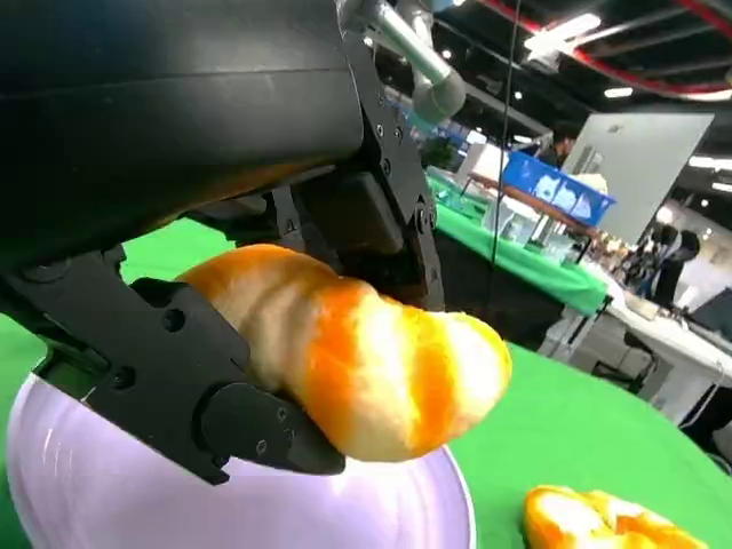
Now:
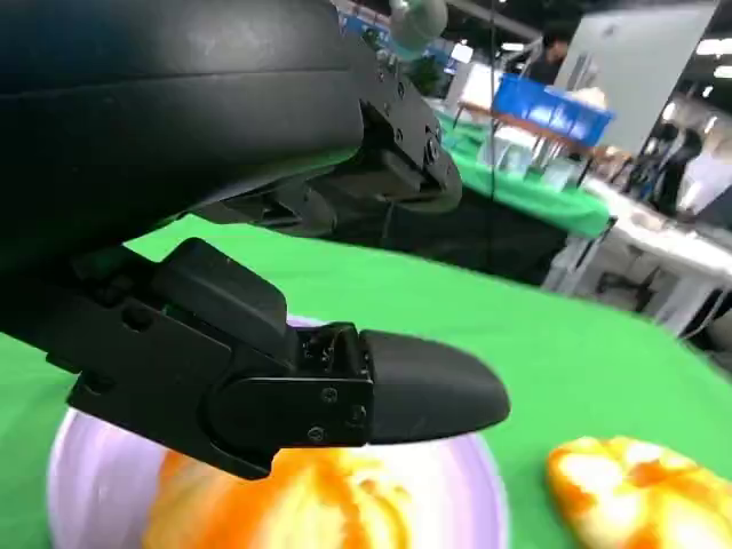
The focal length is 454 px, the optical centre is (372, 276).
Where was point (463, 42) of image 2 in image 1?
[478, 130]
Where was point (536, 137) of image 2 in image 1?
[539, 215]
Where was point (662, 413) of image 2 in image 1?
[648, 482]
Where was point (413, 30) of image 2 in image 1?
[432, 103]
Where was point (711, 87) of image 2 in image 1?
[707, 201]
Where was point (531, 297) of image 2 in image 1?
[521, 356]
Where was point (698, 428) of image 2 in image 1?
[685, 503]
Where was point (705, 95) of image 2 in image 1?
[702, 206]
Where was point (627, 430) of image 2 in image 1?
[610, 491]
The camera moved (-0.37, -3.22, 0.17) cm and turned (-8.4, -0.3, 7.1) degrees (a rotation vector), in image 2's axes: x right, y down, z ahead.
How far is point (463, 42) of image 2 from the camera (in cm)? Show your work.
Match in image 1: (478, 130)
Lens distortion: small
Corrected for the turn = (478, 130) rotated by (8.4, 0.3, -7.1) degrees = (463, 39)
Disparity in y = 39 - 42 = -3 px, too small to triangulate
Depth: about 486.0 cm
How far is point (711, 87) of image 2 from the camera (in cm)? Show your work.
Match in image 1: (707, 201)
Lens distortion: small
Corrected for the turn = (707, 201) rotated by (8.4, 0.3, -7.1) degrees = (709, 86)
Disparity in x = 709 - 711 = -2 px, too small to triangulate
Depth: about 422.7 cm
